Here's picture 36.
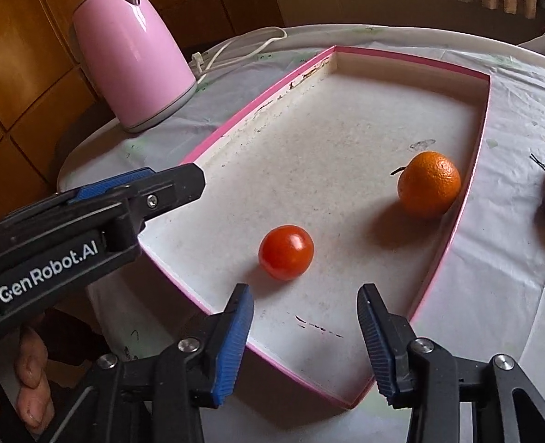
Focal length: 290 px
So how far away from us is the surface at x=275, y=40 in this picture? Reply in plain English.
41.5 centimetres.
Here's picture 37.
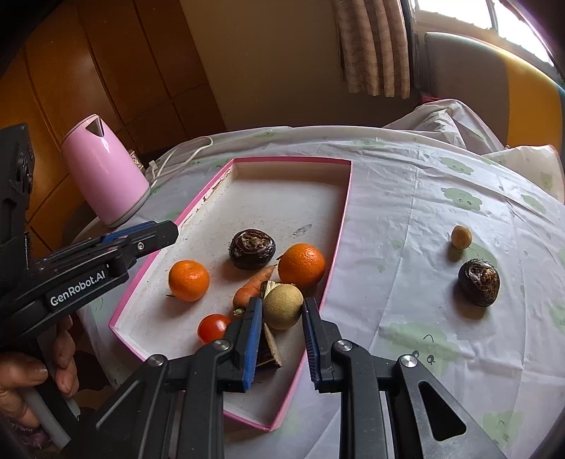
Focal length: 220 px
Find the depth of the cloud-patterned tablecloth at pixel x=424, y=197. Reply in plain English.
It's 23.0 centimetres away.
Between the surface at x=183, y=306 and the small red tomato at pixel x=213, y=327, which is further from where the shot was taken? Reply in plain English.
The surface at x=183, y=306 is deeper.
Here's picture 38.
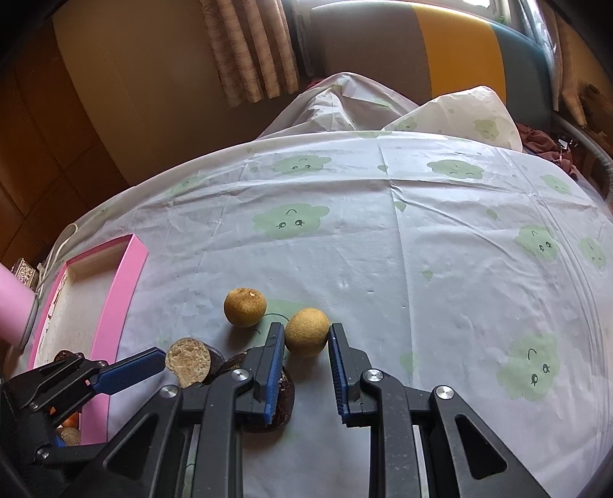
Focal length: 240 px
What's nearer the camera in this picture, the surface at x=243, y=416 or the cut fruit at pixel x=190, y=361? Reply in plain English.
the surface at x=243, y=416
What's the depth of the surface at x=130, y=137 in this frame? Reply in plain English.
Depth: 106.2 centimetres.
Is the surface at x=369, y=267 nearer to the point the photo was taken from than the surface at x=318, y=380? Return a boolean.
false
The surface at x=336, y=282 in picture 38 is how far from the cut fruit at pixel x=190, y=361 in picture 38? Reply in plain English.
Estimated: 10.6 centimetres.
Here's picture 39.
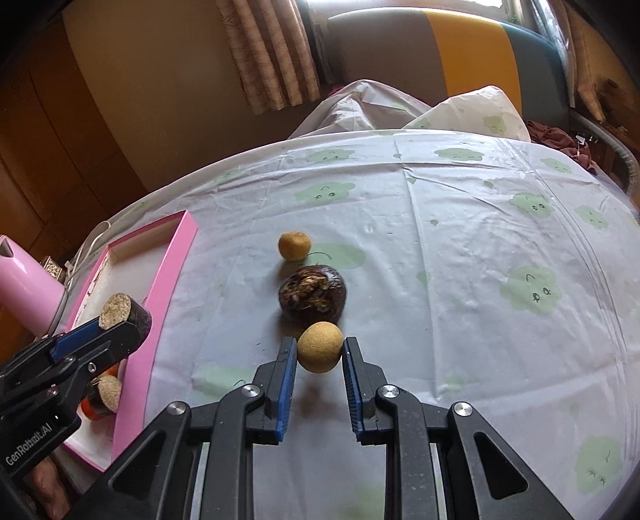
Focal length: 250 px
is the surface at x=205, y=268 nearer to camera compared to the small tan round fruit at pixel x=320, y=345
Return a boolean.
false
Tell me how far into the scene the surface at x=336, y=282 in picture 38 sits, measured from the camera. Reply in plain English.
Estimated at 15.7 centimetres.
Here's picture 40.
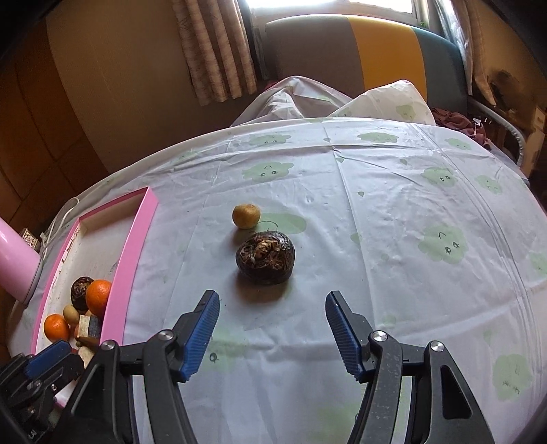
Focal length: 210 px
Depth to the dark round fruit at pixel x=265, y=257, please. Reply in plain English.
The depth is 15.4 centimetres.
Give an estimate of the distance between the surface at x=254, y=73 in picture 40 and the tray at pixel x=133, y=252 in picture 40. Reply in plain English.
I get 97.8 centimetres.
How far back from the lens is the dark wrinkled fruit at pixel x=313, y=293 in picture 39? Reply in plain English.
15.4 centimetres, roughly.
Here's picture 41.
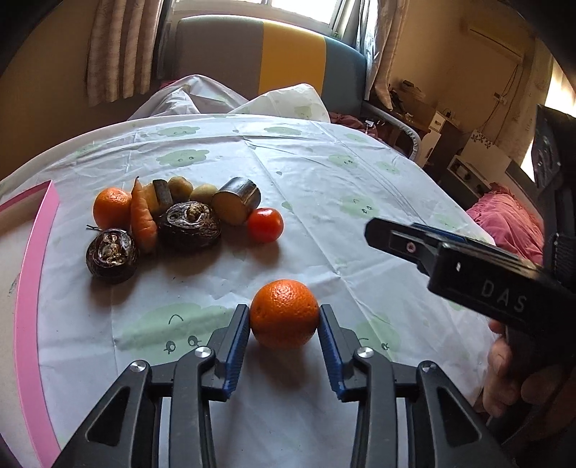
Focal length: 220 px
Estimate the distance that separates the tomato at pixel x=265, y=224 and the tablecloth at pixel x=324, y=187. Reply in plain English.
About 12.3 centimetres.
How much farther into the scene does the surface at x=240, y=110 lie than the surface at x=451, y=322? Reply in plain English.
That's about 33.2 centimetres.
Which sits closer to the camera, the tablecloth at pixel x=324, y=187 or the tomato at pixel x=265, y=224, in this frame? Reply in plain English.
The tomato is closer.
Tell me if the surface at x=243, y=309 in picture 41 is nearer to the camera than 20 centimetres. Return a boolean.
true
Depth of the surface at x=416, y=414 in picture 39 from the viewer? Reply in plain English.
It's roughly 6.4 centimetres from the lens.
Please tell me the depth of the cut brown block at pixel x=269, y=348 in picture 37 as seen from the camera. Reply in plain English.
The camera is 12.7 centimetres from the cut brown block at pixel x=269, y=348 in picture 37.
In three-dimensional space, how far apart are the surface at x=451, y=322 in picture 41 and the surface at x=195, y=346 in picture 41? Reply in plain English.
Looks like 22.2 centimetres.
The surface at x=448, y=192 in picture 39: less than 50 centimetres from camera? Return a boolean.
true
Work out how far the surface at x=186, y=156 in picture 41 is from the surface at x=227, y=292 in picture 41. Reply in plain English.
About 19.6 centimetres, straight-line.
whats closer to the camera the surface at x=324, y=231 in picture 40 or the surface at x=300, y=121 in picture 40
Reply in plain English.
The surface at x=324, y=231 in picture 40 is the nearer one.
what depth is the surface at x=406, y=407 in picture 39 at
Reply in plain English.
6.8 centimetres.
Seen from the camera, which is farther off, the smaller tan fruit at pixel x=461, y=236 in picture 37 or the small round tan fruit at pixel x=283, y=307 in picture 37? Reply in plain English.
My answer is the smaller tan fruit.
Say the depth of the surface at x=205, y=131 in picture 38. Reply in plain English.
About 105.4 centimetres from the camera.
